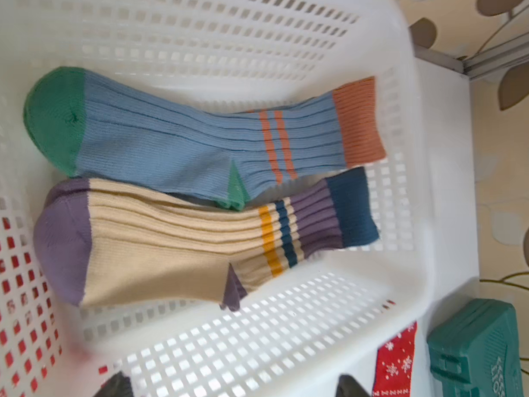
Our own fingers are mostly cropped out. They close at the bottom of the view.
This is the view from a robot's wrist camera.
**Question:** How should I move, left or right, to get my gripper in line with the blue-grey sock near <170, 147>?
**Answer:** left

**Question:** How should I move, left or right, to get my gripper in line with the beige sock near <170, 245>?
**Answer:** left

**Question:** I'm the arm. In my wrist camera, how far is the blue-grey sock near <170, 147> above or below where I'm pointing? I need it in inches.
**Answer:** up by 1.4 inches

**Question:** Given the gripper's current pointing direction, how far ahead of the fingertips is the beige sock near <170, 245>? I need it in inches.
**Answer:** 5.4 inches

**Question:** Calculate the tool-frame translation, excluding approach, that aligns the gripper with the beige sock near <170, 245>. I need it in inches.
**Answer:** left by 1.9 inches; down by 1.2 inches

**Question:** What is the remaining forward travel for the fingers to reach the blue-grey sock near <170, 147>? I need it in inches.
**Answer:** 6.6 inches

